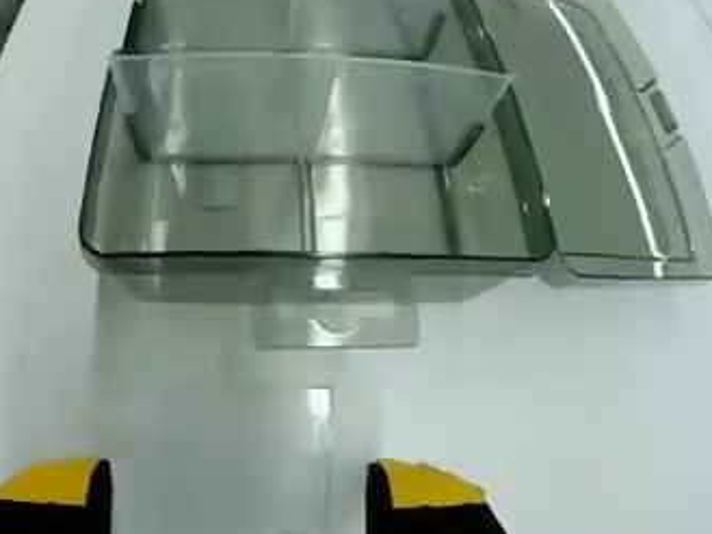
The scene depth at the spot at pixel (397, 219) is 16 cm.
Of the two, the spot at pixel (167, 346) and the box at (304, 143), the one nearest the camera is the spot at pixel (167, 346).
The long divider at (308, 78) is at a depth of 12 cm.
In camera coordinates, the spot at pixel (291, 405) has a depth of 13 cm.
